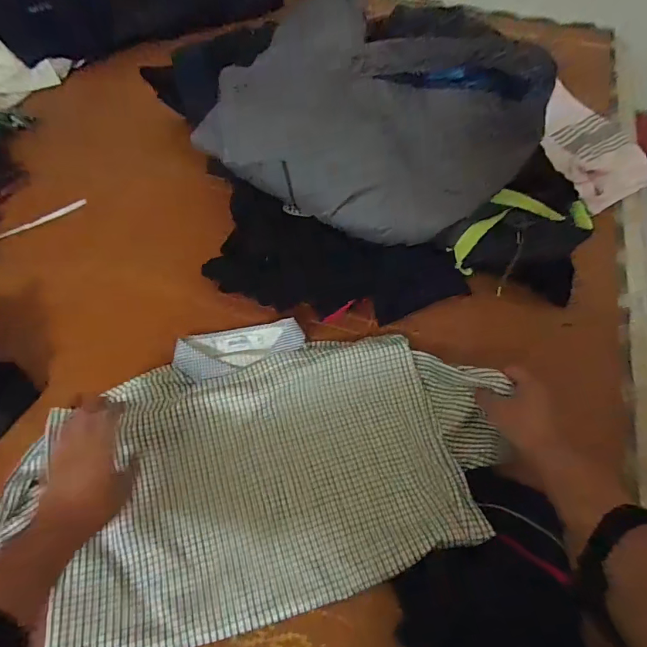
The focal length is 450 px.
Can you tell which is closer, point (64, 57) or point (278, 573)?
point (278, 573)

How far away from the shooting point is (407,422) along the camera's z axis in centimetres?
61.3

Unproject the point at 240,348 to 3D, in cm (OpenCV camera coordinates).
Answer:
(-12.7, 4.0, 67.9)

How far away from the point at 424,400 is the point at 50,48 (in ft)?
3.78

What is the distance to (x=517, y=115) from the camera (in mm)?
691

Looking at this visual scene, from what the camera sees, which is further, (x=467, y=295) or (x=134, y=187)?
(x=134, y=187)

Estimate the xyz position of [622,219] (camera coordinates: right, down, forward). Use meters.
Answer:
(0.590, -0.202, 0.896)

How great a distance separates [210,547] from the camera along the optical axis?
0.52 meters

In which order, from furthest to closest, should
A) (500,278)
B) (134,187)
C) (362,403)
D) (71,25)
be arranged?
(71,25)
(134,187)
(500,278)
(362,403)

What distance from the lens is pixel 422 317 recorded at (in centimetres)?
77.3

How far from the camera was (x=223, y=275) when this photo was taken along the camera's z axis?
77.6 centimetres

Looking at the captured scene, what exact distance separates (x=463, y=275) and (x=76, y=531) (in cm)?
64.6

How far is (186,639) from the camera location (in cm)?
46.2

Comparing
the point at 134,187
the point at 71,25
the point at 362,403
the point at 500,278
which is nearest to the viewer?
the point at 362,403

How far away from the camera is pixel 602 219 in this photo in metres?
0.89

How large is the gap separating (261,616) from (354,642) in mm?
107

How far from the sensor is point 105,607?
0.46 m

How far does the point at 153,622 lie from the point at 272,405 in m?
0.28

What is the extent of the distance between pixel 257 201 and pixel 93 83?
0.67m

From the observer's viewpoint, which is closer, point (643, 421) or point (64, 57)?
point (643, 421)

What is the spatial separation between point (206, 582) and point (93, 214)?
2.410 feet

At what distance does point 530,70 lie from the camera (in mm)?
665

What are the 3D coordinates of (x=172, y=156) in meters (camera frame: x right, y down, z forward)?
(-0.337, -0.369, 1.010)
